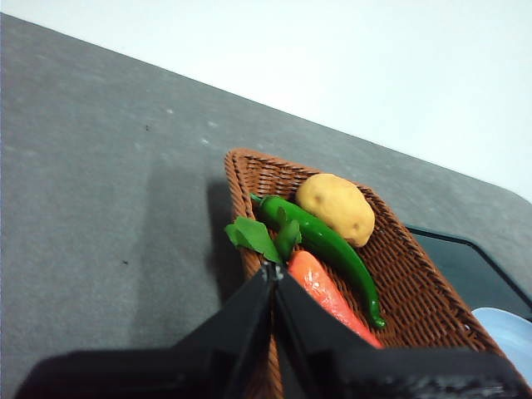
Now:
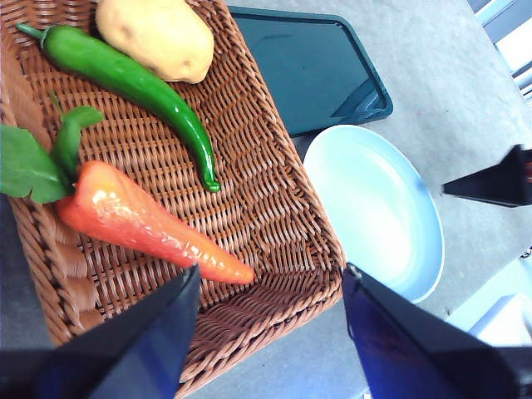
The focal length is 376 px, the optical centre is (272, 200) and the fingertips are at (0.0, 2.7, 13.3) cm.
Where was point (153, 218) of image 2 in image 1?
[341, 308]
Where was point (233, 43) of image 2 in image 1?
[390, 220]
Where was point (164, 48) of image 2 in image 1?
[342, 210]
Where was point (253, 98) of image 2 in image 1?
[411, 256]
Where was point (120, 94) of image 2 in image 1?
[303, 242]
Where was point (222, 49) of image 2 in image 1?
[380, 226]
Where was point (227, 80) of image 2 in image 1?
[385, 246]
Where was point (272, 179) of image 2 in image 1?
[438, 322]
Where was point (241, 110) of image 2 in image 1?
[400, 267]
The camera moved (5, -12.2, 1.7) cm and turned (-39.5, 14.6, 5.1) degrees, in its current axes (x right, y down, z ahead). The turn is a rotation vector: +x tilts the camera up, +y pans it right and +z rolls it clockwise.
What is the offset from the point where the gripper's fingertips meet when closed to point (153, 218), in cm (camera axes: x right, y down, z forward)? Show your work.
Match in image 1: (341, 308)
Lens distortion: small
Without the rotation = (341, 308) rotated by (39.5, -14.6, -5.1) degrees = (239, 33)
Shift in y = 33 - 218 = -185 px
Pixels from centre = 33 - 200 = -167 px
Depth = (focal length * move down - pixels from centre * move ahead) / shift = (376 * (-12.2) - (-167) * 1.7) / (-185) = (-4587.2 - (-283.9)) / (-185) = -4303.3 / (-185) = 23.3 cm
Right of the camera = (x - centre x) * depth / focal length = (153 - 272) * 23.3 / 376 = -7.4 cm
Down from the camera = (y - centre y) * depth / focal length = (218 - 200) * 23.3 / 376 = 1.1 cm
Offset = (right, down, depth) - fingertips = (-7.4, 1.1, 23.3) - (0.0, 2.7, 13.3) = (-7.4, -1.6, 10.0) cm
Between the fingers? no
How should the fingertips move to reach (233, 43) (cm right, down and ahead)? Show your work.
Match in image 1: (390, 220)
Lens distortion: small
Without the rotation = (390, 220) rotated by (39.5, -14.6, -5.1) degrees = (290, -81)
Shift in y = -81 - 43 = -124 px
Pixels from centre = -81 - 200 = -281 px
Depth = (focal length * move down - pixels from centre * move ahead) / shift = (376 * (-12.2) - (-281) * 1.7) / (-124) = (-4587.2 - (-477.7)) / (-124) = -4109.5 / (-124) = 33.1 cm
Right of the camera ≈ -3.3 cm
Down from the camera ≈ -13.7 cm
Offset = (right, down, depth) - fingertips = (-3.3, -13.7, 33.1) - (0.0, 2.7, 13.3) = (-3.3, -16.4, 19.8) cm
Between the fingers? no
